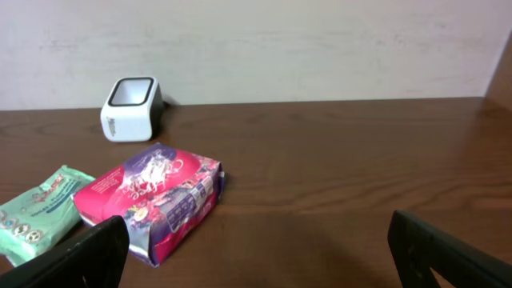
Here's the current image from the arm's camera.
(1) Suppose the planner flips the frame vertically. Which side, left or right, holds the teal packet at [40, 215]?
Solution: Left
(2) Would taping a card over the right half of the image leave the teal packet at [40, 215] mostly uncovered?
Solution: Yes
